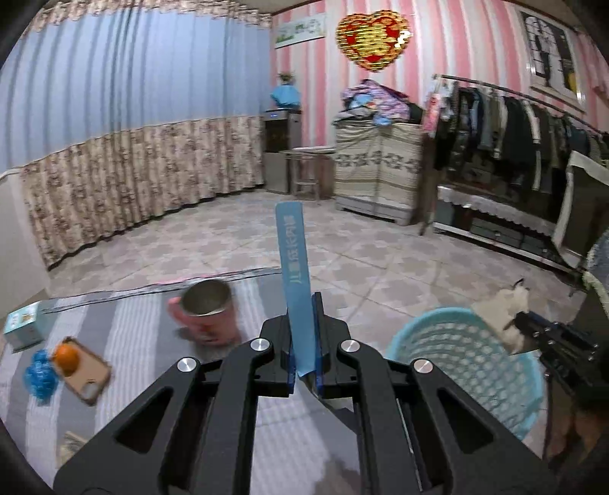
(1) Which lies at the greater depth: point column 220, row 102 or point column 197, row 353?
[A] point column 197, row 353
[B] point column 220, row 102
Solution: [B] point column 220, row 102
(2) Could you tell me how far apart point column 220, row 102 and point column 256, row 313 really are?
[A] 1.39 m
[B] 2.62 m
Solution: [B] 2.62 m
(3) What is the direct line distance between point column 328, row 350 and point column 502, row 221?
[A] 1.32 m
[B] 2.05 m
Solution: [B] 2.05 m
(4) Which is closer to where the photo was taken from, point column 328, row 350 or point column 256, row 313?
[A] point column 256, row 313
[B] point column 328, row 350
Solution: [B] point column 328, row 350
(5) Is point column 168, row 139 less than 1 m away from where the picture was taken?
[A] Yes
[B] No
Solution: [B] No
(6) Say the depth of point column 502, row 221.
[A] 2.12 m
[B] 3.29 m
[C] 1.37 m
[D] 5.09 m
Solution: [C] 1.37 m
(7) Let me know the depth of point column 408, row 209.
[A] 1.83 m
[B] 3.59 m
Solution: [A] 1.83 m
